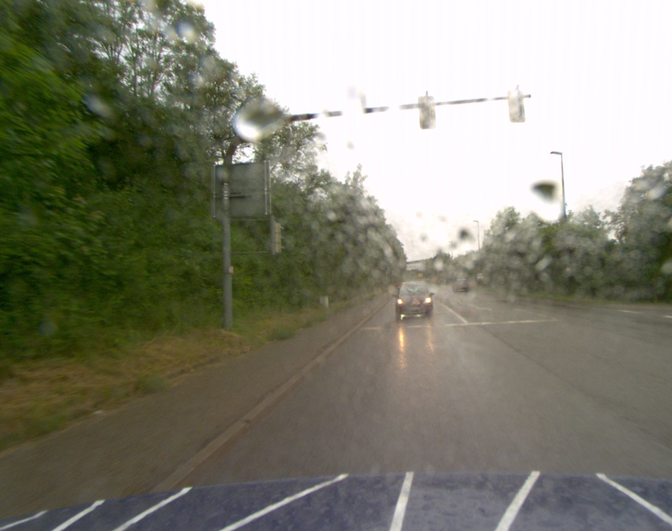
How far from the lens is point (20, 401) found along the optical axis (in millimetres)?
5416

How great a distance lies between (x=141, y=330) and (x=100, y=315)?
1.10 meters

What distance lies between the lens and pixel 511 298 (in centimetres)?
2655

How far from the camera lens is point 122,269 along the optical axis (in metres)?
7.91

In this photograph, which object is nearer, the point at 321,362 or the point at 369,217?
the point at 321,362

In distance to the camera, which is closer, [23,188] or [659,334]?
[23,188]

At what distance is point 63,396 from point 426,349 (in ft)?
21.3

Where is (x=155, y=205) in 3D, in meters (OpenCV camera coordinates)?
(-4.98, -1.68, 12.21)

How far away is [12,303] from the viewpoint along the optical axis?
614 centimetres

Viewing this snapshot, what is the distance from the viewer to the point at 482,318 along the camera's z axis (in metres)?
14.4

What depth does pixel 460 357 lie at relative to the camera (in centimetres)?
764

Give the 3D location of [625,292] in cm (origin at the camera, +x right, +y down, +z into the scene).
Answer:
(1940, 174, 2151)

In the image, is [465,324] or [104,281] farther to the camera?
[465,324]

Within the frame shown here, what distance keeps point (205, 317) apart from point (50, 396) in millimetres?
4836

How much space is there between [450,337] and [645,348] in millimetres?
4835

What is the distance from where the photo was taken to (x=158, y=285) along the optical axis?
28.1 ft

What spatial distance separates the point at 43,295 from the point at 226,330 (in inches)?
157

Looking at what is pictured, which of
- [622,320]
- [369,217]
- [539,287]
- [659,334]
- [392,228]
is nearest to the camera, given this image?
[659,334]

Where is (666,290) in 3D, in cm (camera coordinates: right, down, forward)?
(2081, 152, 1969)

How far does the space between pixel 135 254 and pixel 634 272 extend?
26590 mm

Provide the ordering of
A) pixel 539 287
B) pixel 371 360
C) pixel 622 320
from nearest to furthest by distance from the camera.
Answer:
1. pixel 371 360
2. pixel 622 320
3. pixel 539 287

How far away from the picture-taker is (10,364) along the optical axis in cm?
579

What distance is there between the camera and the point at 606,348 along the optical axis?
735 cm
